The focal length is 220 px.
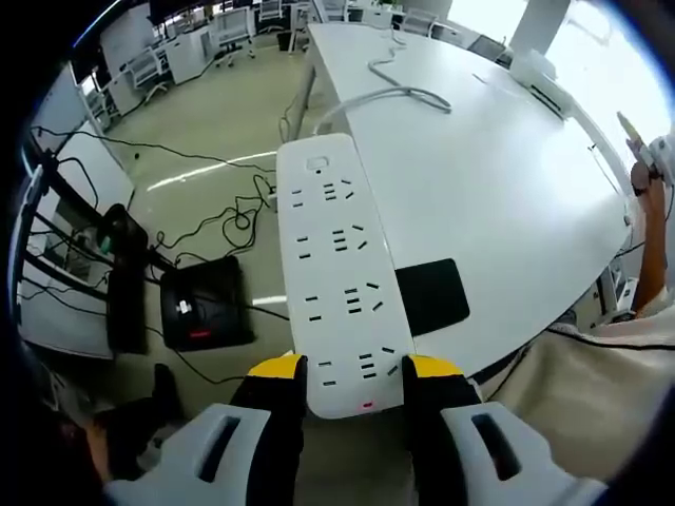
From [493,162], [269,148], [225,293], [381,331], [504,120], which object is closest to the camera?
[381,331]

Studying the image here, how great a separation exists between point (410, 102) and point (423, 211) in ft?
0.666

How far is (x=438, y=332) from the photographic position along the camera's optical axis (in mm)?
146

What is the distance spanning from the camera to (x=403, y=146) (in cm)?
21.6

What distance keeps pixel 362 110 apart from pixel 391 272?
0.709 ft

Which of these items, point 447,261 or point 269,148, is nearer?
point 447,261

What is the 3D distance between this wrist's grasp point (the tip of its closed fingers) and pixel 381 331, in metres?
0.023

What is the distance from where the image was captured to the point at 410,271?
16.1cm

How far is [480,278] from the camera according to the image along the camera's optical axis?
166 mm

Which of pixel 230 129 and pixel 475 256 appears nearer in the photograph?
pixel 475 256

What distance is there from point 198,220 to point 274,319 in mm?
666

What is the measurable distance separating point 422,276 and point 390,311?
0.140 feet

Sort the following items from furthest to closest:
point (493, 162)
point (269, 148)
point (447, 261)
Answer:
point (269, 148), point (493, 162), point (447, 261)

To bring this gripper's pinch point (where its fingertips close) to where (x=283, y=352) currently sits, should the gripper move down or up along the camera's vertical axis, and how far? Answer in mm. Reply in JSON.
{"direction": "down", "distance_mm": 341}

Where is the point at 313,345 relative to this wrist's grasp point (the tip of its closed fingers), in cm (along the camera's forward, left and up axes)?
(0.2, 2.0, -0.5)

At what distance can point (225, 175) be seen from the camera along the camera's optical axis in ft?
3.532

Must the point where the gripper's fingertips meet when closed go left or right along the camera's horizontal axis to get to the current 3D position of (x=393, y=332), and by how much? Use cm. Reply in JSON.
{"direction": "right", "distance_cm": 3.0}

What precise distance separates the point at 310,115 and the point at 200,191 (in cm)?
85.2

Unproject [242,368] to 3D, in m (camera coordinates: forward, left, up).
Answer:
(0.745, 0.445, -0.469)

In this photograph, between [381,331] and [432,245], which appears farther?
[432,245]

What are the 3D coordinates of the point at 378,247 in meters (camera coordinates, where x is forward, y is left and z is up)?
(0.151, -0.019, 0.005)

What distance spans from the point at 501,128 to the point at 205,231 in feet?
3.940

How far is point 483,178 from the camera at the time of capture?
0.215m

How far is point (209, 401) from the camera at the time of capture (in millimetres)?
657

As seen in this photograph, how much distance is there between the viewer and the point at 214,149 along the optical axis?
3.802 ft

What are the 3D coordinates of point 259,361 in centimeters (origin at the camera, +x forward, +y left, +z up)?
(77.0, 36.5, -43.1)

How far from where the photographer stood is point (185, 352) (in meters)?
0.720
